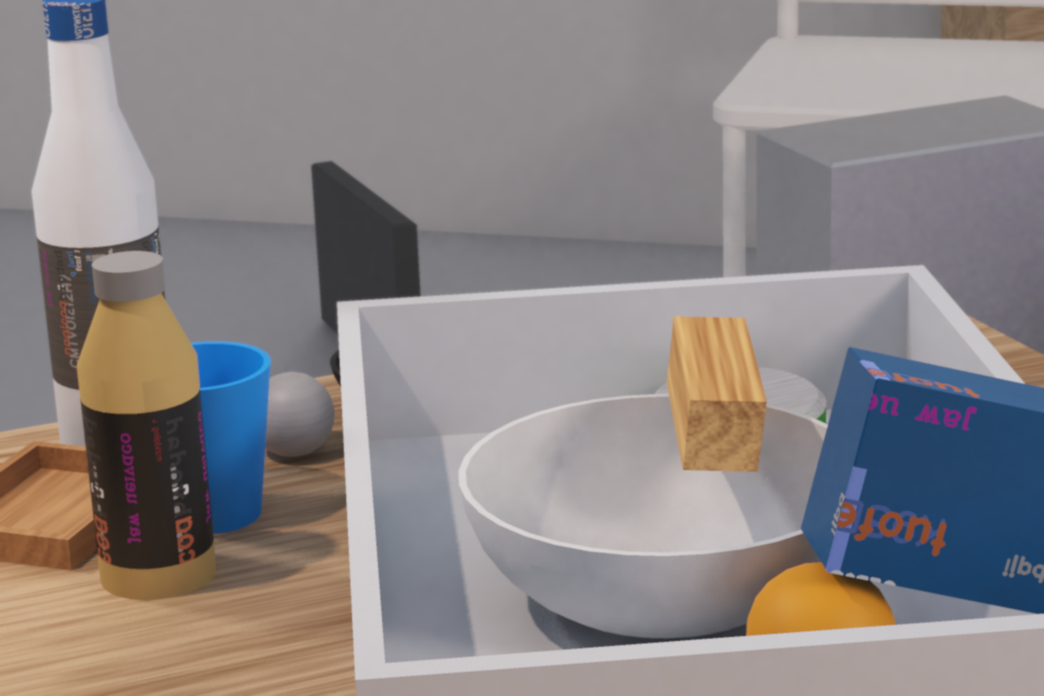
Camera-to-bowl at [639, 505] range?
Answer:
About 101.8 cm.
Tell me the distance from the viewpoint to the ball at [298, 415].
Answer:
About 111.3 cm.
Which is closer: the spot at pixel [39, 350], the bottle at [144, 436]?
Answer:
The bottle at [144, 436].
What is the range offset of the tray at [46, 507] behind the spot at pixel [788, 548]?
Answer:
About 20.1 cm.
What's the depth of the spot at pixel [917, 36] in this frame?
Answer:
About 353.9 cm.
Where along the depth axis is the spot at pixel [584, 324], counting from the camera?
Answer:
About 113.6 cm.
Compute the depth of the spot at pixel [923, 286] in camera coordinates.
Answer:
About 112.1 cm.
Need depth of the spot at pixel [71, 292] from the camera.
Answer:
About 110.7 cm.
